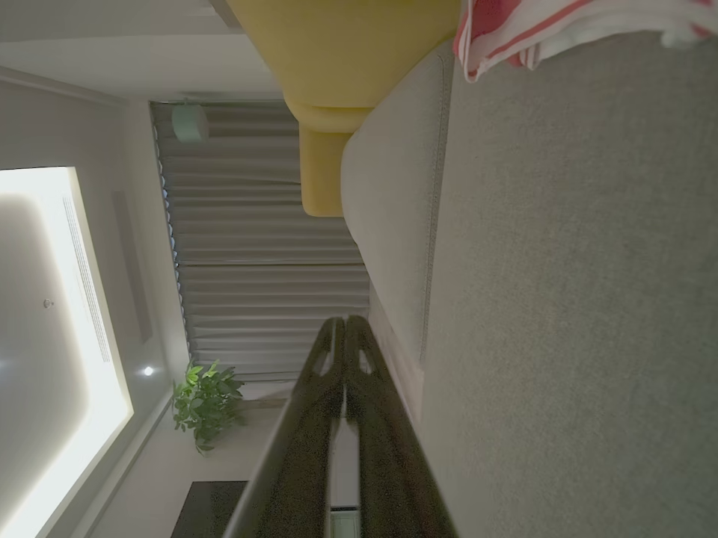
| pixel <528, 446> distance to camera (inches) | 8.1 |
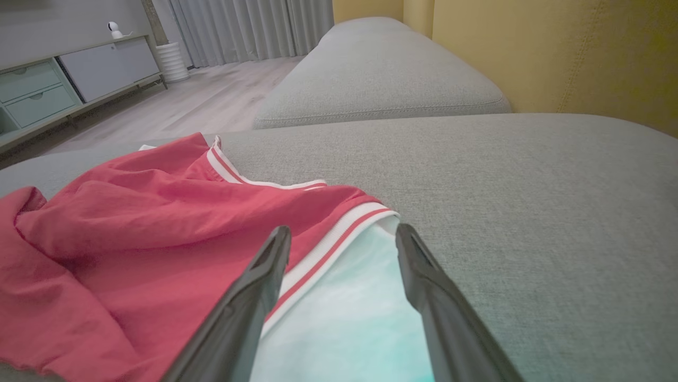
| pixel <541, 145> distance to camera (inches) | 10.2 |
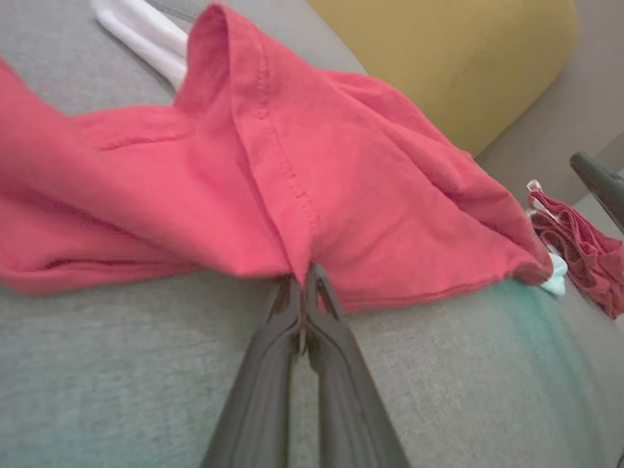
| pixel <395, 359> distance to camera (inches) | 5.5 |
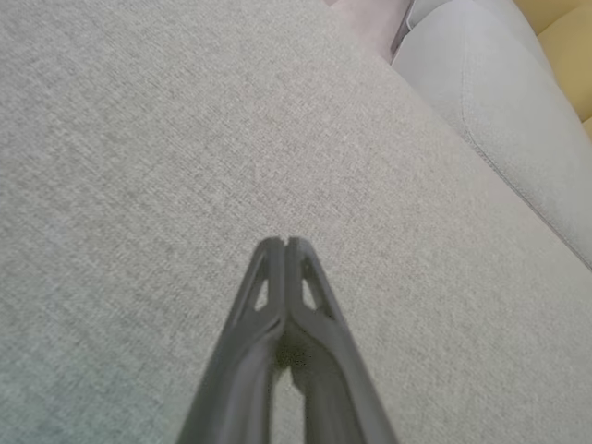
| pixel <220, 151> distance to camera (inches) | 7.1 |
